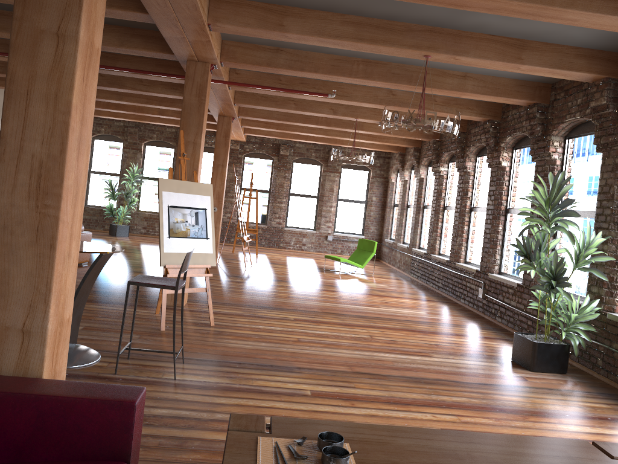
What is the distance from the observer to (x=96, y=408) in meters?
2.12

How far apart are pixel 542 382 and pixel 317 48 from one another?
4.48 meters

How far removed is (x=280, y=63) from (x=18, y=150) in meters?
4.82

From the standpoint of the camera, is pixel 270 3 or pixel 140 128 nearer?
pixel 270 3

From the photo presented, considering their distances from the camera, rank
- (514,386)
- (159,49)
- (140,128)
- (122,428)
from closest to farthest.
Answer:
1. (122,428)
2. (514,386)
3. (159,49)
4. (140,128)

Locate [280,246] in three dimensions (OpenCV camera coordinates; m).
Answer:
(-0.84, 1.17, 16.04)

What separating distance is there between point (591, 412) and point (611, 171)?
8.53ft

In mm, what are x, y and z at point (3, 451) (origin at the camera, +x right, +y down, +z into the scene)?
(-1196, 957, 2096)

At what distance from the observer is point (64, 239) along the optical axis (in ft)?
7.87

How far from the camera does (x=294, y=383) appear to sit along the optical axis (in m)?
4.34

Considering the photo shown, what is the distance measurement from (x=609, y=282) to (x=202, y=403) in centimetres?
435

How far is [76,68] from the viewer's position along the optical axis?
7.62ft

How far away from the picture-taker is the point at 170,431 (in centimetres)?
324

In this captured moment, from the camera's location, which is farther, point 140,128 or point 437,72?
point 140,128

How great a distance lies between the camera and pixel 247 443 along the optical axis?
1977 mm

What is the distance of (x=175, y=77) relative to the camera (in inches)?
294

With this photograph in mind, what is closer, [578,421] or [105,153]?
[578,421]

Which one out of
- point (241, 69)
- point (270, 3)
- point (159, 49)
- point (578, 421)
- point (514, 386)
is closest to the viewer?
point (578, 421)

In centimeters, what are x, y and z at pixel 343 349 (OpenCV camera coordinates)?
(36, 148, 555)

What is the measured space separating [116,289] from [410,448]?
20.0 ft

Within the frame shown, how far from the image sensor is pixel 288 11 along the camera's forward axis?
5.31m

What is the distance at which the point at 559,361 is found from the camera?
5516 millimetres

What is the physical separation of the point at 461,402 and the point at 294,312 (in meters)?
3.19
